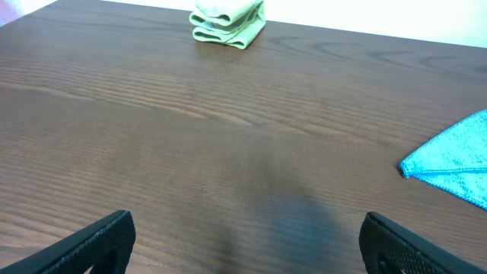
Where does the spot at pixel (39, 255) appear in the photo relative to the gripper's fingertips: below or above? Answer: The spot at pixel (39, 255) appears below the gripper's fingertips in the photo.
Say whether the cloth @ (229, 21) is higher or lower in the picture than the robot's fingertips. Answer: In the picture, the cloth @ (229, 21) appears higher than the robot's fingertips.
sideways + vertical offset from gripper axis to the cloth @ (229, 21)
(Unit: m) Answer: Aligning the claw with the cloth @ (229, 21) in gripper coordinates takes 0.03 m left and 0.06 m up.
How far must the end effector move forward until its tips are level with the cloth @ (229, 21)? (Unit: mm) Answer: In the gripper's forward direction, the gap from the tips to the cloth @ (229, 21) measures 402 mm.
